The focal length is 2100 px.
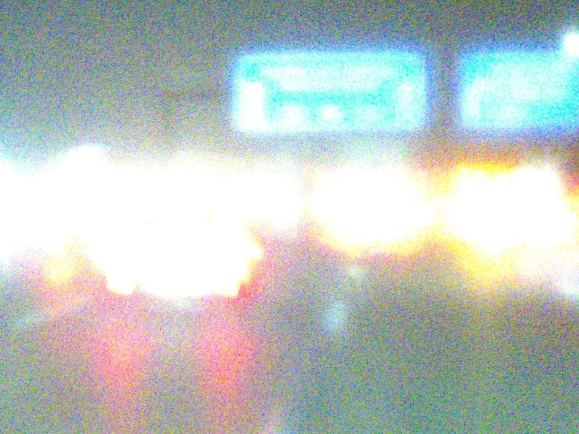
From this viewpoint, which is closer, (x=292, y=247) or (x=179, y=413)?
(x=179, y=413)

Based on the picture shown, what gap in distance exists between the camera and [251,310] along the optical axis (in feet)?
80.1

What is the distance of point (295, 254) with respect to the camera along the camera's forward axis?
80.0 ft

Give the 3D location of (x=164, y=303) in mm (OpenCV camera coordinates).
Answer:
(-1440, 988, 24288)

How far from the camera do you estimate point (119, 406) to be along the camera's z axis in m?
14.9

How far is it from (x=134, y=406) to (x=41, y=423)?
3.76 ft

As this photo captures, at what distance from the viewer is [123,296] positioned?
24.3m

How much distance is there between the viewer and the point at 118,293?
958 inches

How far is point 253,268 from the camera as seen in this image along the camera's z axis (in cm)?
2435

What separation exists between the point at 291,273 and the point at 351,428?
36.1 ft

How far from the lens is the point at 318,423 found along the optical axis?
45.6 feet

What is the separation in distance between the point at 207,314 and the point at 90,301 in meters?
1.35

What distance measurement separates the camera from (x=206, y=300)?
24.3 metres

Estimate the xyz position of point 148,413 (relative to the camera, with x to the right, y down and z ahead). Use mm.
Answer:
(-982, 1364, 14702)

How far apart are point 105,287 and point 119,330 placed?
527 millimetres

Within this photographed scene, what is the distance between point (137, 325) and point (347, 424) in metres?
11.0

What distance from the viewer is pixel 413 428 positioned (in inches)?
521

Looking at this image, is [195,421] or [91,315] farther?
[91,315]

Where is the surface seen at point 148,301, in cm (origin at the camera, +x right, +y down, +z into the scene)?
(-163, 97, 2433)

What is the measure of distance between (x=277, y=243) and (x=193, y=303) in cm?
119
